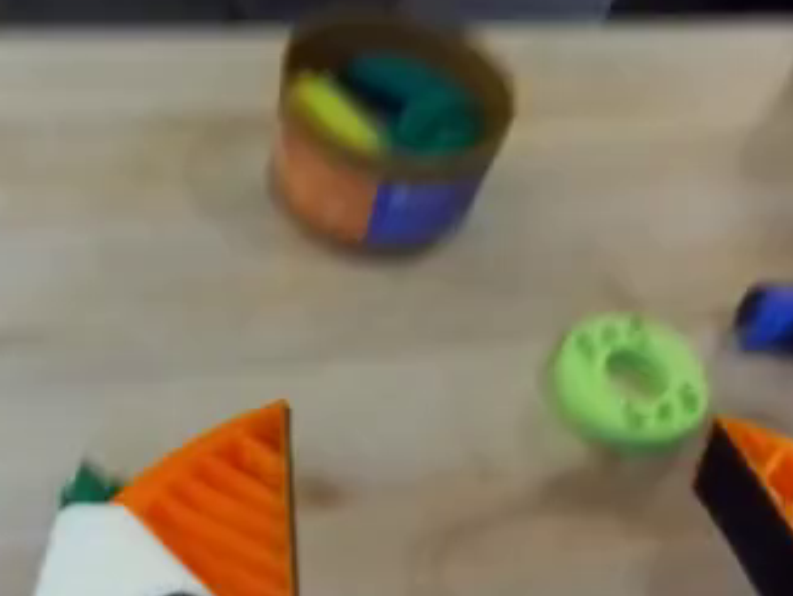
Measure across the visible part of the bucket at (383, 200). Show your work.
Actual span ≈ 14.5 cm
Opposite edges: (381, 248), (404, 21)
Apparent span = √((404 - 381)² + (248 - 21)²) = 228 px
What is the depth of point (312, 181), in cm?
51.7
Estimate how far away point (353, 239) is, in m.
0.54
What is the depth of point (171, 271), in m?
0.54
